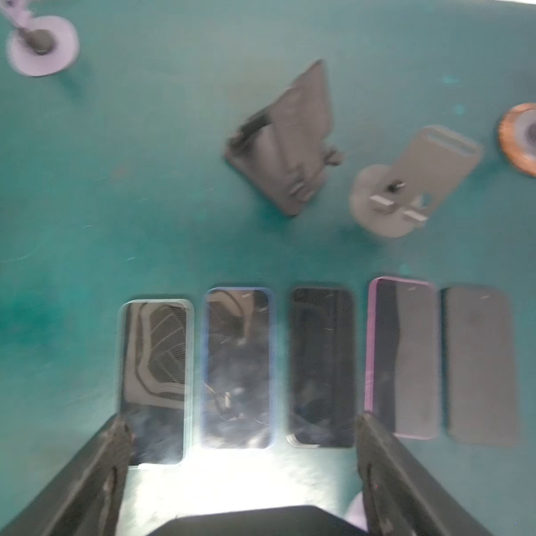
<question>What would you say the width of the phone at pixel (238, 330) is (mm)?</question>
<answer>Around 71 mm.</answer>
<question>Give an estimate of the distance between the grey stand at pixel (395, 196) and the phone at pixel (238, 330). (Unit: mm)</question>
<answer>Around 204 mm.</answer>
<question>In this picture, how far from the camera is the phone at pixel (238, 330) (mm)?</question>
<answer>Around 317 mm.</answer>
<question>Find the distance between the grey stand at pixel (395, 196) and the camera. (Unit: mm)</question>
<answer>Around 301 mm.</answer>
